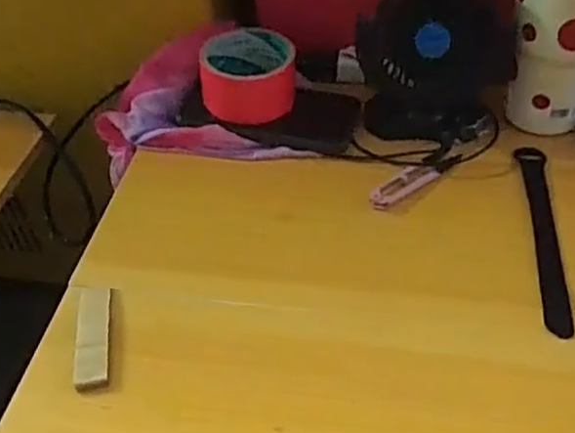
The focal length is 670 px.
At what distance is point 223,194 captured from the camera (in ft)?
1.876

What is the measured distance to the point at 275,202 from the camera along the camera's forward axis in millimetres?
571

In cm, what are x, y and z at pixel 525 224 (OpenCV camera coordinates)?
(18.6, 0.6, 52.0)

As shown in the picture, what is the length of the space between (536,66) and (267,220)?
26.5 cm

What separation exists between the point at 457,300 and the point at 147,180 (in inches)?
10.82

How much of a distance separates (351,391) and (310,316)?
66 millimetres

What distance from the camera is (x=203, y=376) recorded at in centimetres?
46.4

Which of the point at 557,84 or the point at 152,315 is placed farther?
the point at 557,84

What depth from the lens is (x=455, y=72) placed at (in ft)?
1.956

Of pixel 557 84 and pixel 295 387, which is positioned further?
pixel 557 84

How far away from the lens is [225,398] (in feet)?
1.504

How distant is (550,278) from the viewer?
485 millimetres

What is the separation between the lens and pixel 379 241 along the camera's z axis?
0.542 m

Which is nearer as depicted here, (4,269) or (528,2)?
(528,2)

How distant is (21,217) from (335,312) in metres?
0.786

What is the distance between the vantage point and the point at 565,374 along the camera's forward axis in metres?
0.450

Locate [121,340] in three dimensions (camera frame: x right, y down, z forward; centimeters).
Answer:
(-11.7, 8.7, 46.8)

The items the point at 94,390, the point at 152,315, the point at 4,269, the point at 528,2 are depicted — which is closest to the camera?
the point at 94,390

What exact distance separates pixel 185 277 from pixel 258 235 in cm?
7.3

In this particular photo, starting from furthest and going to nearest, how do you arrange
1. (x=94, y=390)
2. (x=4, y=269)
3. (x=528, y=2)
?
(x=4, y=269)
(x=528, y=2)
(x=94, y=390)

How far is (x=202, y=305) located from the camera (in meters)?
0.500

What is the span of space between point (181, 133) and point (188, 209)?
3.52 inches

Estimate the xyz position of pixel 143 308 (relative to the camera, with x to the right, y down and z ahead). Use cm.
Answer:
(-10.6, 6.8, 48.8)
